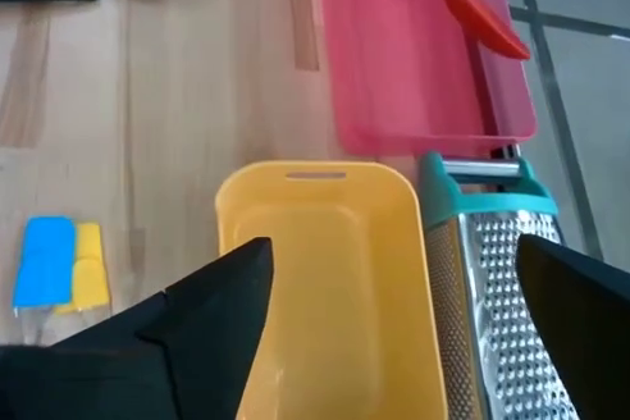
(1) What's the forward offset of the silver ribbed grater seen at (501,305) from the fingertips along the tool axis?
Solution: 158 millimetres
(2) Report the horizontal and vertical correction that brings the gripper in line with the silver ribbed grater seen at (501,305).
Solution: Right by 88 millimetres / down by 131 millimetres
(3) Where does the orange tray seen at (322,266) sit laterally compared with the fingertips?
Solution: Left by 47 millimetres
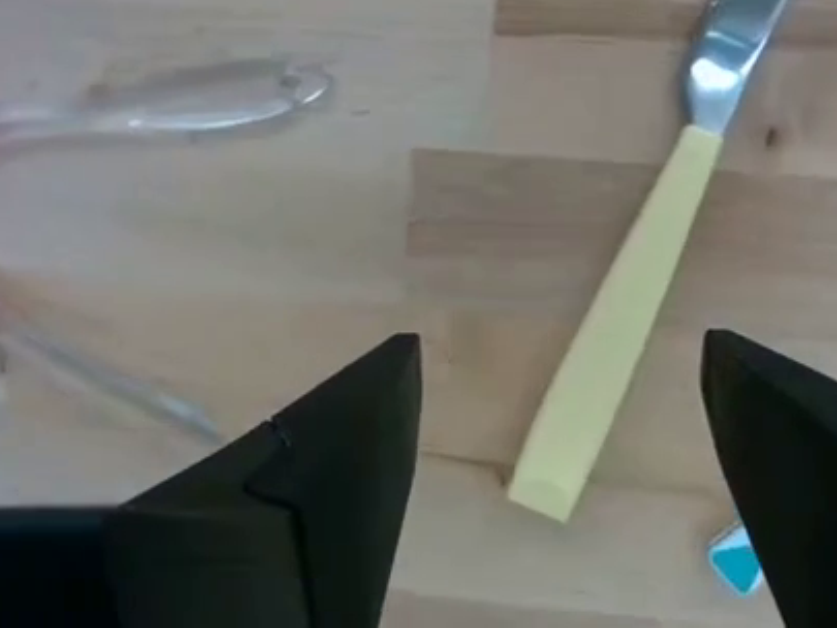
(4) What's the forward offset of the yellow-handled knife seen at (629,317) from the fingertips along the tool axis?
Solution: 66 millimetres
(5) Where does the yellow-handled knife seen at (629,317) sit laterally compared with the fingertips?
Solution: Right by 20 millimetres
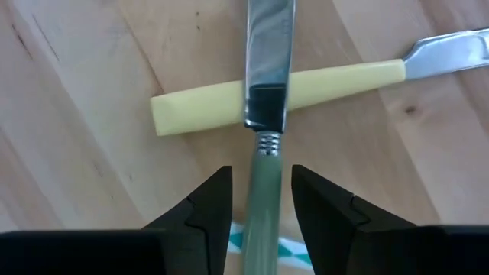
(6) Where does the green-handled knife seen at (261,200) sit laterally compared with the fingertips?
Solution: Left by 3 millimetres
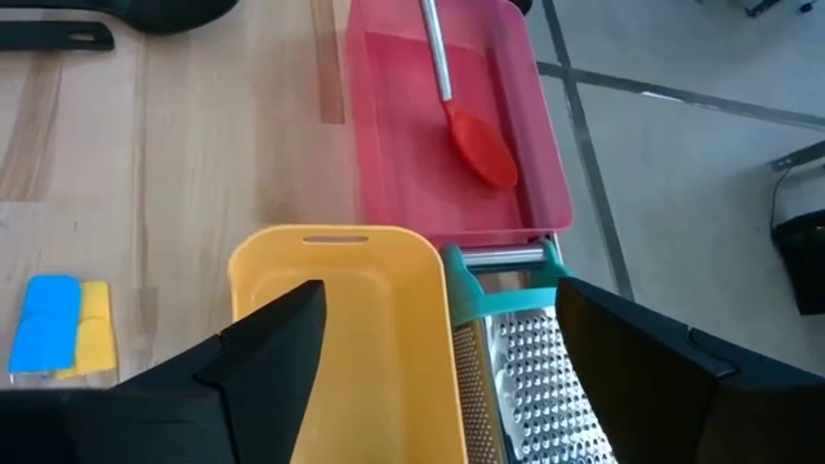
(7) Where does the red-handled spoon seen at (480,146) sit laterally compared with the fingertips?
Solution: Right by 59 millimetres
